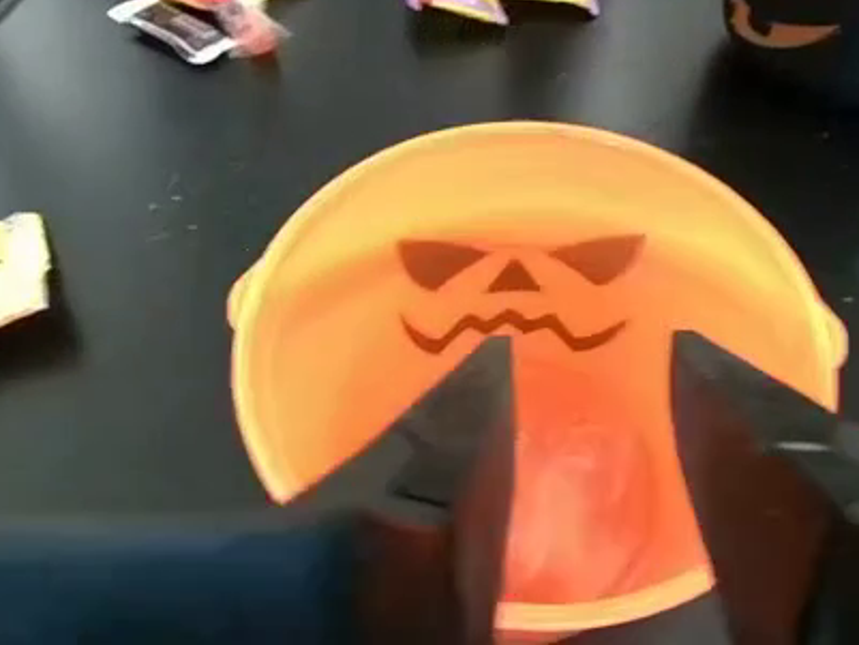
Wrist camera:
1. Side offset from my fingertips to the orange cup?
Left: 0.2 cm
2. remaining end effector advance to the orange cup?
13.8 cm
